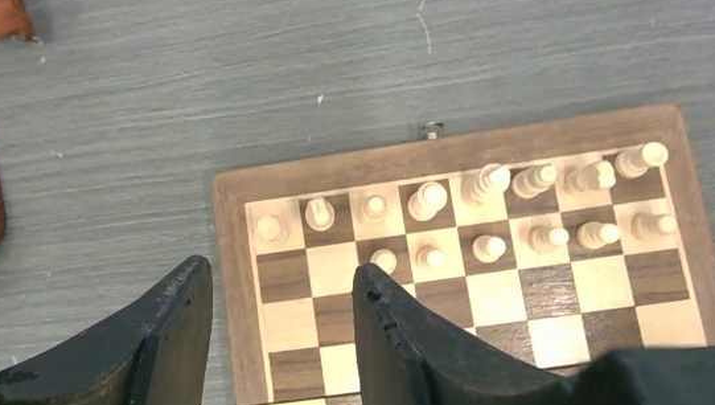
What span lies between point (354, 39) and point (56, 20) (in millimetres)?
217

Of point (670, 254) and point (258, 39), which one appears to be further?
point (258, 39)

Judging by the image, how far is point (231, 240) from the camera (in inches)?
13.73

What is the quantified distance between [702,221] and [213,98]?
31.2 cm

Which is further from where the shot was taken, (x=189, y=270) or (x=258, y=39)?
(x=258, y=39)

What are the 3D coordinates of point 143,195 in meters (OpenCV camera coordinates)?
(-0.147, -0.005, 0.376)

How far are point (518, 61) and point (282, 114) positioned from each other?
0.529 ft

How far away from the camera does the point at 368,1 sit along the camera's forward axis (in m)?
0.398

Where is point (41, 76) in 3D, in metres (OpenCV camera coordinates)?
(-0.227, -0.091, 0.386)

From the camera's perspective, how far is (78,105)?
1.258ft

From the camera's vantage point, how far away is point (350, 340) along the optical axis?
34.2cm

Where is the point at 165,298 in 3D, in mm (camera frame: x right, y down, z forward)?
(-37, 19, 107)

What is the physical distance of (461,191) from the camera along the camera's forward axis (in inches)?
13.93

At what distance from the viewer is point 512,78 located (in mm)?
393

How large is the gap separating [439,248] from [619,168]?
0.115 meters

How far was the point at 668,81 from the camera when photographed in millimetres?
394

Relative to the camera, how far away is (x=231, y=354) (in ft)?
1.113

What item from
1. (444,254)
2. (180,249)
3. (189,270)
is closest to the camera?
(189,270)

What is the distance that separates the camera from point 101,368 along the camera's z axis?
0.072 meters

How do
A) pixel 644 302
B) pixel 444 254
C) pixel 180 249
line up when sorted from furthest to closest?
pixel 180 249
pixel 644 302
pixel 444 254

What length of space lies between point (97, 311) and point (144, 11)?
21.4 centimetres

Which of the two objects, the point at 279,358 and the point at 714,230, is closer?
the point at 279,358

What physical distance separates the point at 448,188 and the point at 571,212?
0.239ft
